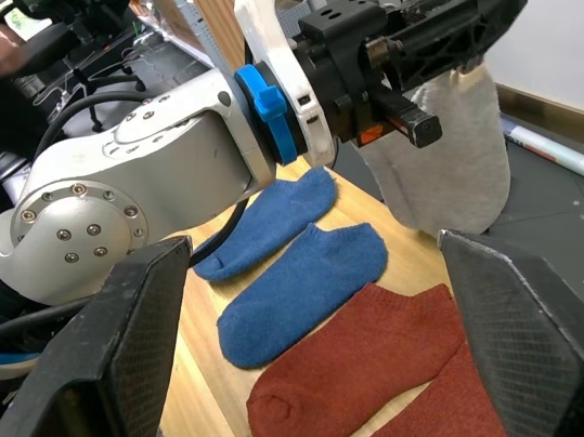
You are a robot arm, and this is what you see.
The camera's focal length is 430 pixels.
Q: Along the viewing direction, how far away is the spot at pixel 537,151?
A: 1080 mm
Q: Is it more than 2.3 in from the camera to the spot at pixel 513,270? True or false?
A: true
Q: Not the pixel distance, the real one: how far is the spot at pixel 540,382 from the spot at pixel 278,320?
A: 352 mm
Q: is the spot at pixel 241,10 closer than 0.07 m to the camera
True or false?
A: false
